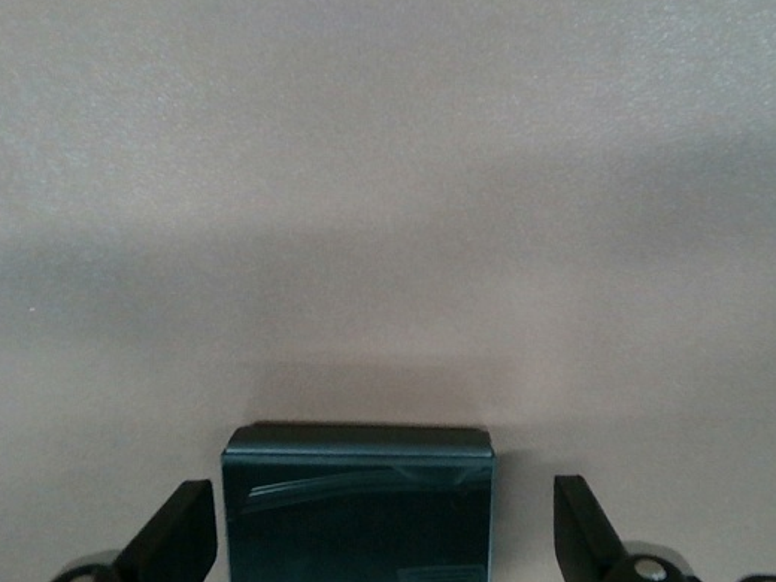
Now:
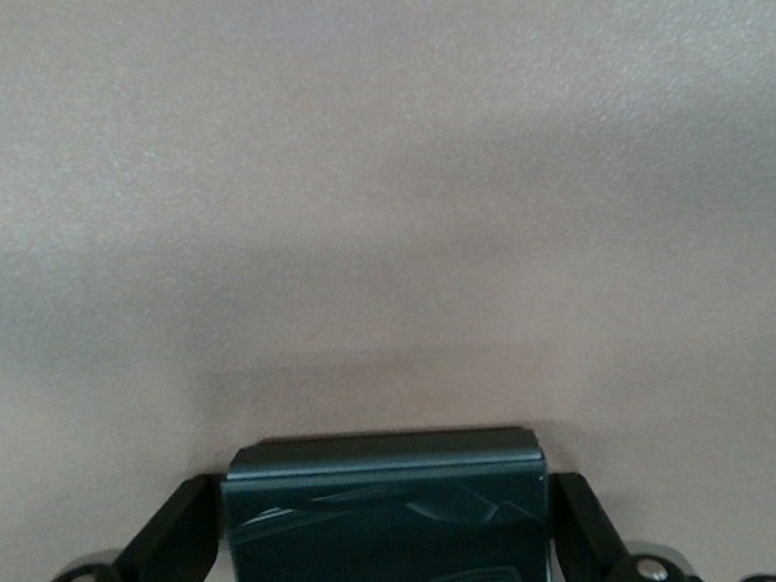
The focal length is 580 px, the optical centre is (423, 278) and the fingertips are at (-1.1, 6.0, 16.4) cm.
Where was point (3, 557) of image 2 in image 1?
[23, 503]
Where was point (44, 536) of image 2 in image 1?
[60, 489]
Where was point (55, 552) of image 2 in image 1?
[69, 504]
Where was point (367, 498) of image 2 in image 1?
[345, 484]
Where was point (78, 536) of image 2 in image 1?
[90, 491]
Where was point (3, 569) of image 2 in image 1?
[22, 513]
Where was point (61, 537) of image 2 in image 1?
[75, 491]
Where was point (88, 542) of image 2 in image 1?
[100, 498]
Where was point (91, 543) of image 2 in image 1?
[101, 499]
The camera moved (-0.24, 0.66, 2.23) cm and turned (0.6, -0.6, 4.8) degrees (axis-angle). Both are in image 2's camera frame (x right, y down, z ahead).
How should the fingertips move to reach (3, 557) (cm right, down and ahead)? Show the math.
In image 1: (23, 503)
Lens distortion: small
Corrected for the turn = (23, 503) rotated by (-0.6, 0.6, -4.8) degrees = (51, 541)
Disparity in x = 51 - 3 = 48 px
Pixels from centre = 51 - 423 = -372 px
Depth = (focal length * move right - pixels from centre * move ahead) / disparity = (580 * (-0.24) - (-372) * 2.23) / 48 = (-139.2 - (-829.56)) / 48 = 690.36 / 48 = 14.4 cm
Right of the camera: about -10.6 cm
Down from the camera: about 7.0 cm
Offset = (right, down, depth) - fingertips = (-10.6, 7.0, 14.4) - (-1.1, 6.0, 16.4) = (-9.5, 1.0, -2.0) cm
Between the fingers? no
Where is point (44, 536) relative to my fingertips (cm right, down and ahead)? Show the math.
In image 1: (60, 489)
Lens distortion: small
Corrected for the turn = (60, 489) rotated by (-0.6, 0.6, -4.8) degrees = (86, 524)
Disparity in x = 86 - 44 = 42 px
Pixels from centre = 86 - 423 = -337 px
Depth = (focal length * move right - pixels from centre * move ahead) / disparity = (580 * (-0.24) - (-337) * 2.23) / 42 = (-139.2 - (-751.51)) / 42 = 612.31 / 42 = 14.6 cm
Right of the camera: about -9.7 cm
Down from the camera: about 6.6 cm
Offset = (right, down, depth) - fingertips = (-9.7, 6.6, 14.6) - (-1.1, 6.0, 16.4) = (-8.6, 0.6, -1.8) cm
Between the fingers? no
